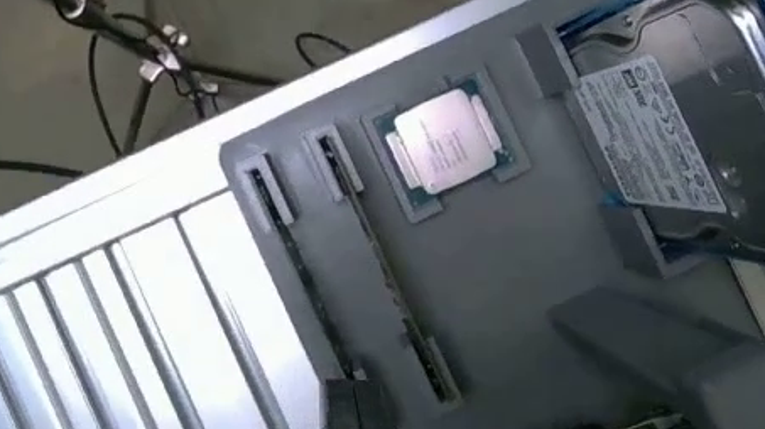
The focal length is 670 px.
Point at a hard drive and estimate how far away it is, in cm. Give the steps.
Pixel: (694, 112)
Endpoints: (640, 1), (761, 258)
Span in pixels = sqrt((761 - 640)**2 + (258 - 1)**2) = 284 px
Physical span ~ 9.9 cm
Depth = focal length * physical span / span in pixels = 670 * 9.9 / 284 = 23.4 cm
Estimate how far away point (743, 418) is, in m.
0.190
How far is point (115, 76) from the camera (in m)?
1.191
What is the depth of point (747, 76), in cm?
19.4
